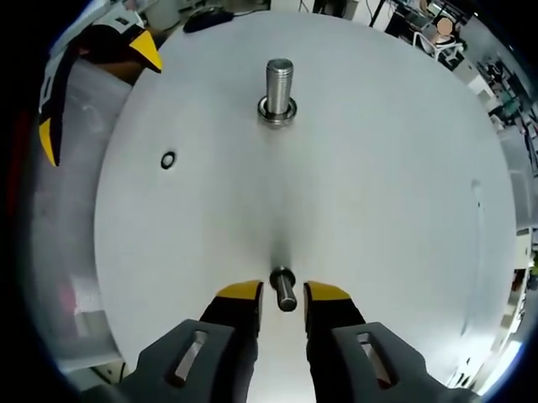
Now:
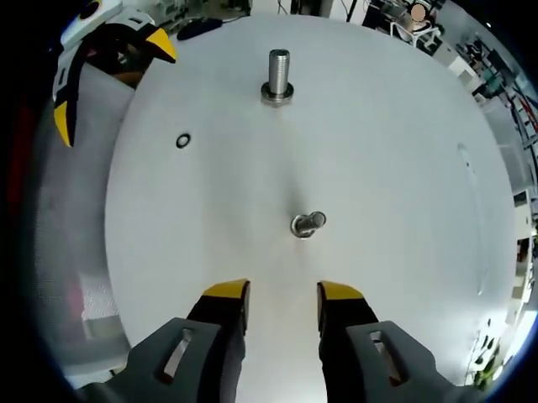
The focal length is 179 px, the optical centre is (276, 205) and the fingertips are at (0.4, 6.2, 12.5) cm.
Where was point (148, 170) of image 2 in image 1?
[133, 188]
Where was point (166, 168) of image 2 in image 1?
[150, 188]
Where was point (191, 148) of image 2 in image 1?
[176, 168]
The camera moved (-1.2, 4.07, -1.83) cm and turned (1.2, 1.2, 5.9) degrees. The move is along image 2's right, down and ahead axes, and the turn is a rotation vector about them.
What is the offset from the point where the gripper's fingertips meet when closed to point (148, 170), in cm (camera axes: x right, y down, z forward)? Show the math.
Same point in image 1: (133, 188)
Lens distortion: too large to triangulate
Estimated depth ≈ 15.8 cm
Right of the camera ≈ -14.2 cm
Down from the camera ≈ -3.9 cm
From the fingertips = (right, down, depth) - fingertips = (-14.2, -3.9, 15.8) - (0.4, 6.2, 12.5) = (-14.6, -10.1, 3.3) cm
Between the fingers? no
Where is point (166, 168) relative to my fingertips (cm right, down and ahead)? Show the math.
Same point in image 1: (150, 188)
Lens distortion: too large to triangulate
Estimated depth ≈ 15.9 cm
Right of the camera ≈ -11.6 cm
Down from the camera ≈ -3.9 cm
From the fingertips = (right, down, depth) - fingertips = (-11.6, -3.9, 15.9) - (0.4, 6.2, 12.5) = (-12.0, -10.1, 3.4) cm
Between the fingers? no
